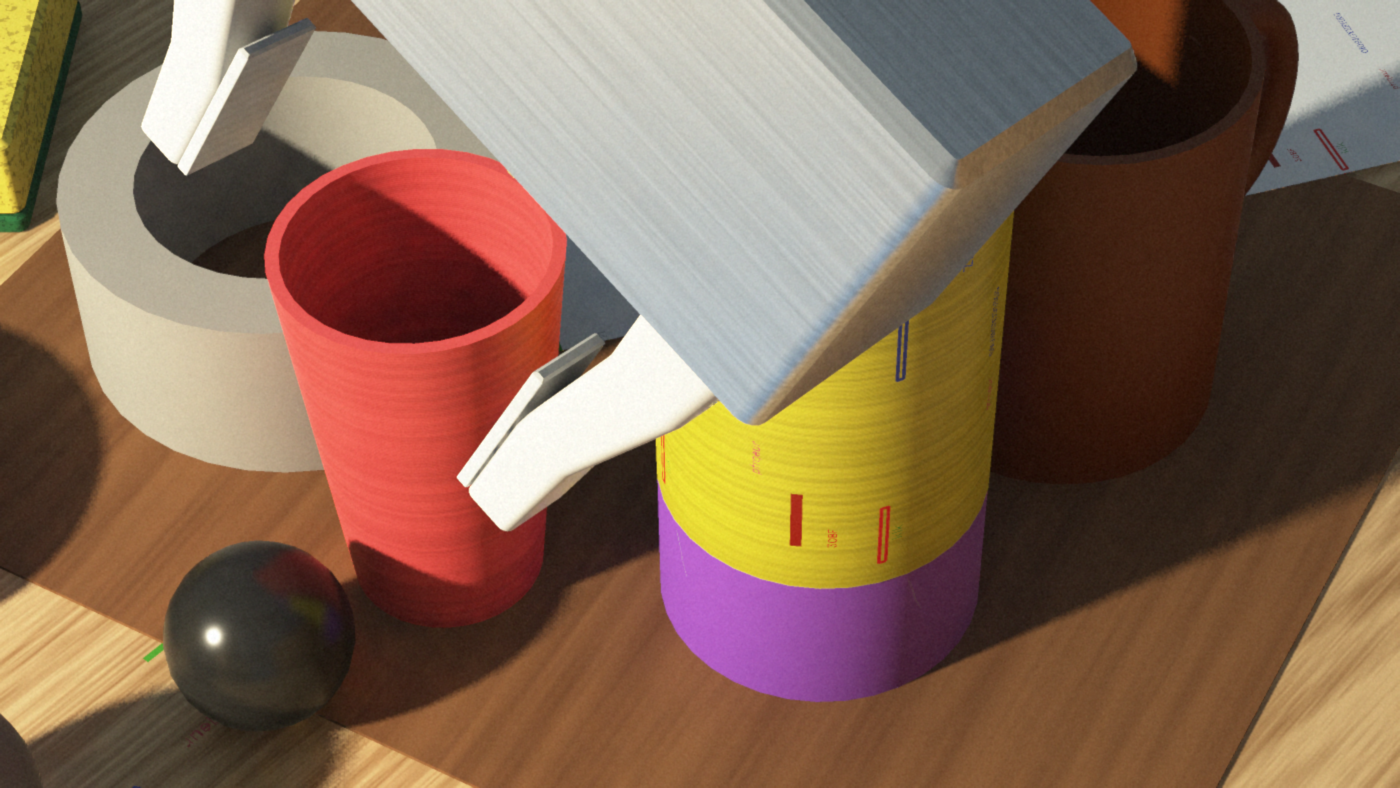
The distance from the cup near x=427, y=401 to the spot at pixel x=383, y=53 is 0.17 m.
The distance from the ball near x=259, y=636 to the spot at pixel x=421, y=723 is 0.05 m.
The distance from the spot at pixel x=653, y=492 to the spot at pixel x=302, y=13 is 0.22 m.
The distance from the spot at pixel x=1058, y=224 to the spot at pixel x=526, y=72 is 0.29 m.
Looking through the camera, the spot at pixel x=526, y=72 is about 0.38 m away.
Relative to the camera, the ball near x=259, y=636 sits at a depth of 0.63 m.
